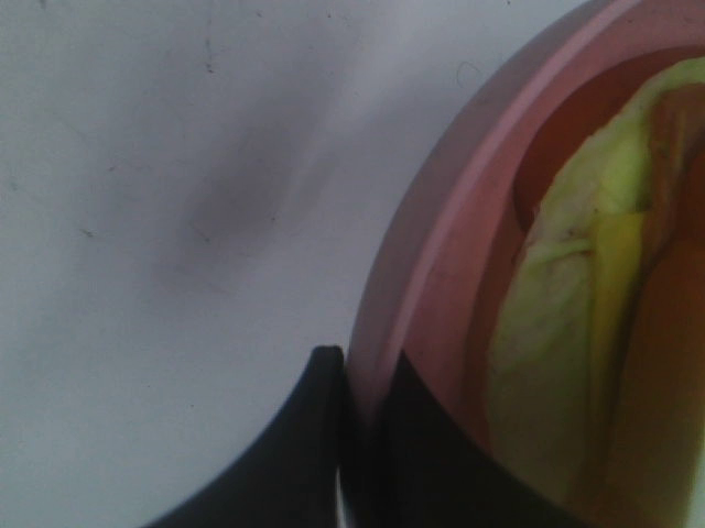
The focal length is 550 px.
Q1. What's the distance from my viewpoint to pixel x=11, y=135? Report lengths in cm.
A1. 19.4

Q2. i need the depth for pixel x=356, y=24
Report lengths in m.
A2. 0.256

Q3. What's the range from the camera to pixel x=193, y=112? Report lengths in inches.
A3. 8.8

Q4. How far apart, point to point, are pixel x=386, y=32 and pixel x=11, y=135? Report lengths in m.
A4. 0.165

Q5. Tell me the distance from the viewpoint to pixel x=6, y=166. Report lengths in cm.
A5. 19.4

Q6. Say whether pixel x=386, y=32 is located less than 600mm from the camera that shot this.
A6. Yes.

